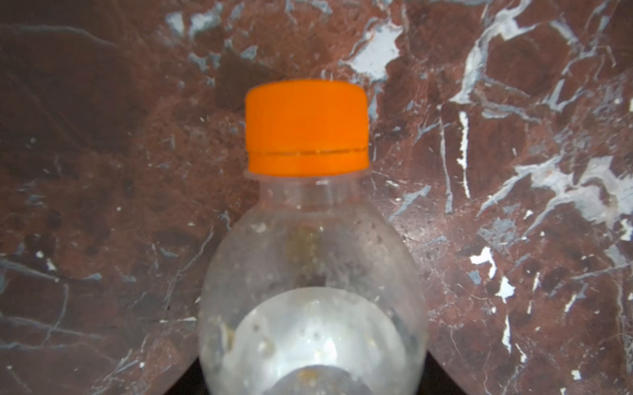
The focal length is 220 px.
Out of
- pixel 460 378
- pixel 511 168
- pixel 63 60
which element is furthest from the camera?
pixel 460 378

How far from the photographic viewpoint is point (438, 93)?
0.292 feet

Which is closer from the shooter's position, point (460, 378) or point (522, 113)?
point (522, 113)

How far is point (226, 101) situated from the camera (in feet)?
0.272

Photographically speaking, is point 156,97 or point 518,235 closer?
point 156,97

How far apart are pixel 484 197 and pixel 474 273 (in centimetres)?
3.7

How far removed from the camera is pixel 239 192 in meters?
0.091

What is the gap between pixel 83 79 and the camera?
0.077m

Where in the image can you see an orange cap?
(307,126)

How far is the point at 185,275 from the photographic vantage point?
0.318ft

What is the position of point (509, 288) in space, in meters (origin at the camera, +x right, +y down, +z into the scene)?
(0.099, 0.044, 0.113)

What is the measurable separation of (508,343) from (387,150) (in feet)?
0.407

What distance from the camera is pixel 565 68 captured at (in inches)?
3.58

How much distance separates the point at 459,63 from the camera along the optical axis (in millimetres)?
87

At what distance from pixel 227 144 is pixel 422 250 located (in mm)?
96

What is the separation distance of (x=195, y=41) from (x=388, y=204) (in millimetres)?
94

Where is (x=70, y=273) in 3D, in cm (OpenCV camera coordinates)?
(-10.2, 3.0, 9.2)

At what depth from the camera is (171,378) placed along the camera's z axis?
10.8 cm
